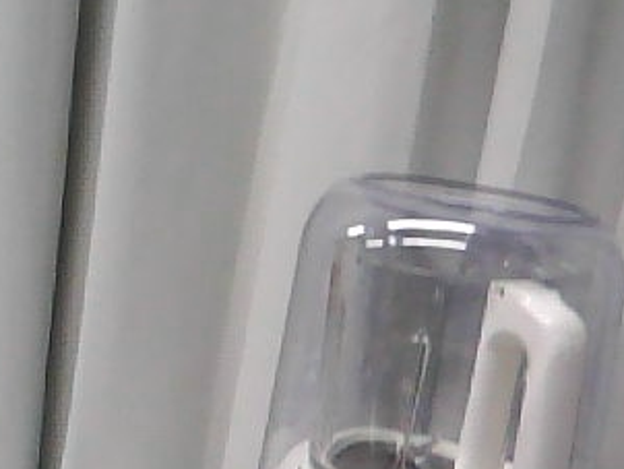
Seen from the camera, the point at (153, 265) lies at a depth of 0.737 meters.
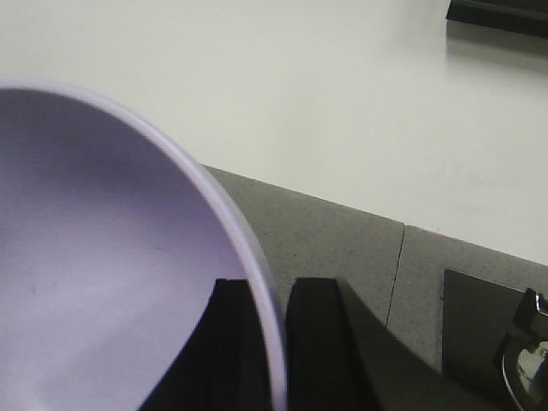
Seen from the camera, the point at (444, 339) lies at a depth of 0.507 meters.
